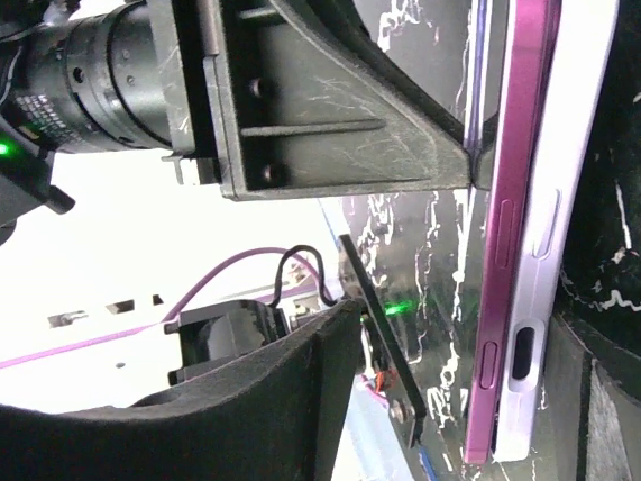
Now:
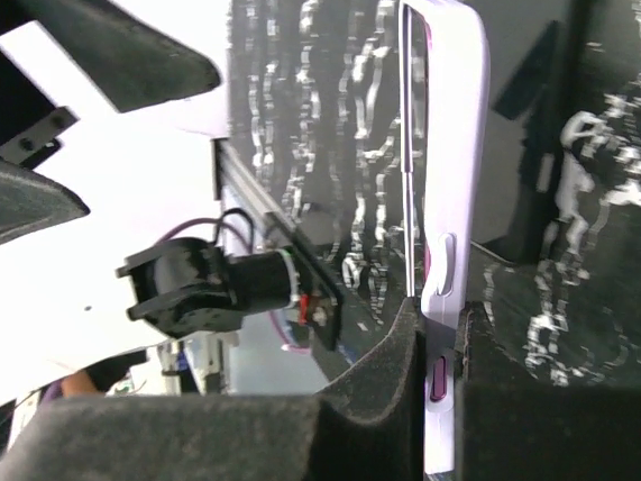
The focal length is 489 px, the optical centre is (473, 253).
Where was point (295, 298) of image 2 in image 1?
[371, 372]
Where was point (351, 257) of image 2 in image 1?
[438, 394]
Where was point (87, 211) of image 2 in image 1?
moved
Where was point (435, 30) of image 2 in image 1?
moved
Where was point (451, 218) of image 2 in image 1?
moved
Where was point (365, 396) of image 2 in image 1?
on the gripper
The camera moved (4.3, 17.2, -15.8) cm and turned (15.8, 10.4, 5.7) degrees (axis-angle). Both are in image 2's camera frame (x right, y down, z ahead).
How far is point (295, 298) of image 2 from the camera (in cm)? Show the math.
Same point in image 1: (371, 372)
Lens distortion: small
With the camera's turn undone = (371, 372) rotated by (-15.8, -10.4, -5.7) degrees = (276, 559)
Shift in y = 559 − 298 = 261 px
Pixels from centre = 559 − 253 = 306 px
Depth = (focal length × move down − pixels from centre × move ahead) ÷ shift = (489 × 17.2 − 306 × (-15.8)) ÷ 261 = (8410.8 − (-4834.8)) ÷ 261 = 13245.6 ÷ 261 = 50.7 cm
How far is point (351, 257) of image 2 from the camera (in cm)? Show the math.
Same point in image 1: (438, 394)
Lens distortion: small
With the camera's turn undone = (438, 394) rotated by (-15.8, -10.4, -5.7) degrees = (359, 573)
Shift in y = 573 − 257 = 316 px
Pixels from centre = 573 − 253 = 320 px
Depth = (focal length × move down − pixels from centre × move ahead) ÷ shift = (489 × 17.2 − 320 × (-15.8)) ÷ 316 = (8410.8 − (-5056)) ÷ 316 = 13466.8 ÷ 316 = 42.6 cm
